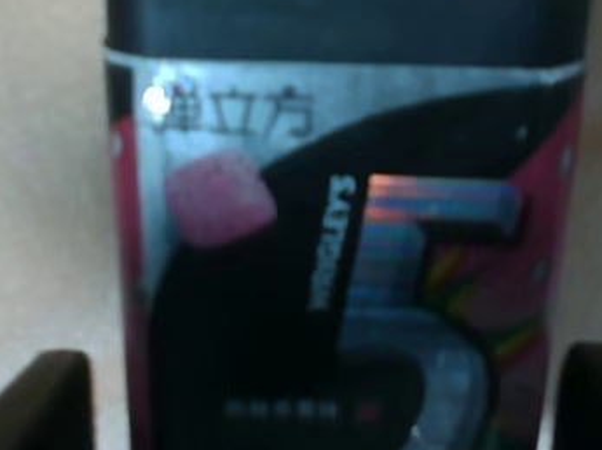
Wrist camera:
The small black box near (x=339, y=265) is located 33 mm from the end effector's fingertips.
